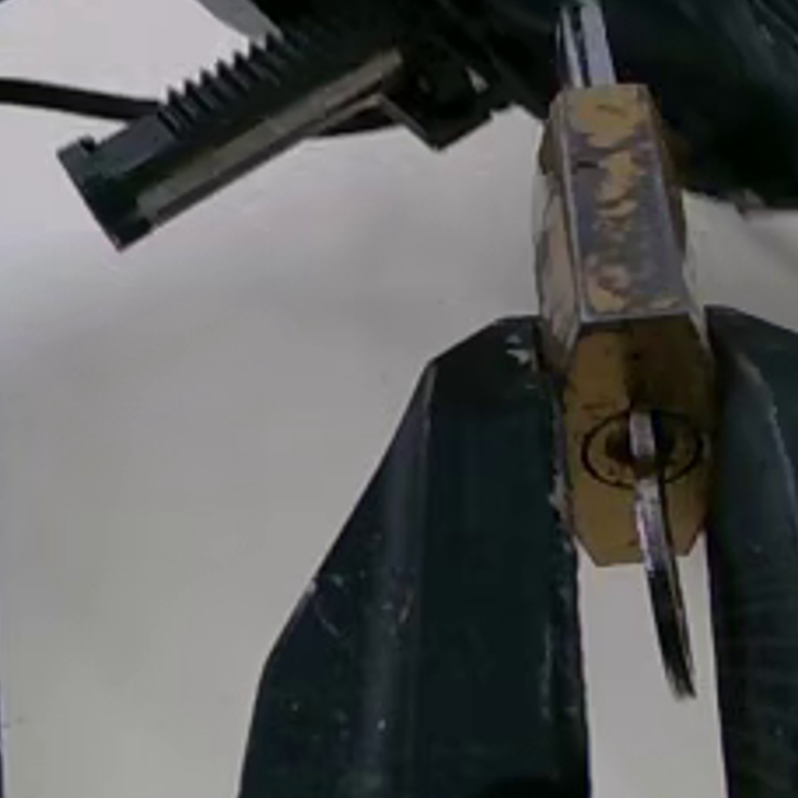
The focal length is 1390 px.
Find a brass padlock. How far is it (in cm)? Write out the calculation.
Location: (621, 316)
Opposite edges: (547, 355), (703, 338)
Size in pixels = sqrt((703 - 547)^2 + (355 - 338)^2) = 157 px
Actual size ≈ 1.0 cm
Distance from the camera = focal length * actual size / size in pixels = 1390 * 1.0 / 157 = 8.9 cm
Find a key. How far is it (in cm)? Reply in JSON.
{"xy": [659, 579], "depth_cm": 9.0}
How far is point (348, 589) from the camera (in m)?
0.070
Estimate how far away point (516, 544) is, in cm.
7.0
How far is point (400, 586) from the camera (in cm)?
6.8
